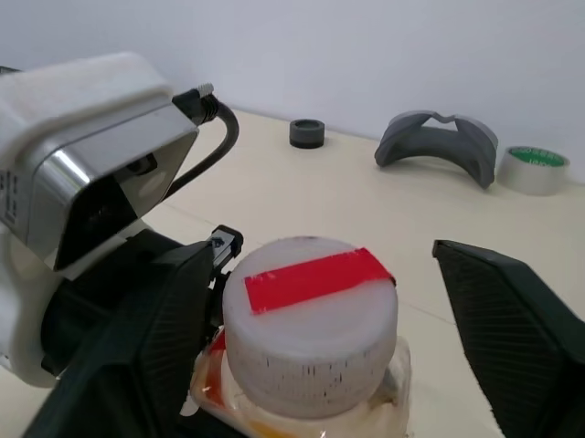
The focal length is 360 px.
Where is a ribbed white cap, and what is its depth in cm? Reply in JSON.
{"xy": [307, 359], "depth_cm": 7.4}
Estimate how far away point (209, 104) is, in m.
0.12
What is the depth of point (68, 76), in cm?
8.0
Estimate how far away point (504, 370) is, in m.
0.07
